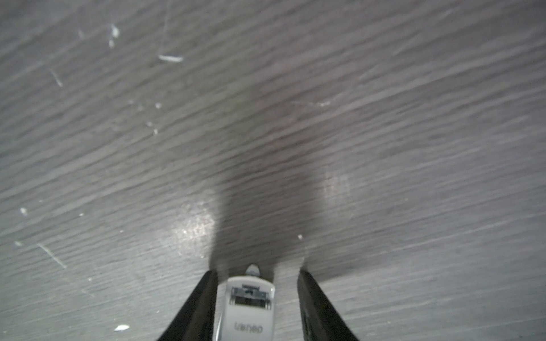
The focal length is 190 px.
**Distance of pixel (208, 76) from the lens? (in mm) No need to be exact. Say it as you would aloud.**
Sixty-three millimetres

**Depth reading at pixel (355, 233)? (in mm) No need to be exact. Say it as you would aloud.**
Eighty-four millimetres

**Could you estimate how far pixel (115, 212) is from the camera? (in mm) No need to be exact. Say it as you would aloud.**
Eighty-five millimetres

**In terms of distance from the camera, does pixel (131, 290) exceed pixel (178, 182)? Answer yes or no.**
Yes

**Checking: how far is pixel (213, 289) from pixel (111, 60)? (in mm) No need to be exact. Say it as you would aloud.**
Ninety-one millimetres

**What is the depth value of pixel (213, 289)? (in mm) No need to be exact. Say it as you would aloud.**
Eighty-six millimetres

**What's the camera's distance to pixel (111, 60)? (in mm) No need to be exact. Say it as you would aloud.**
Sixty-three millimetres

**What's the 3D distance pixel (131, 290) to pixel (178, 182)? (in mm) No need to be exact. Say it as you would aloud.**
Seventy-two millimetres

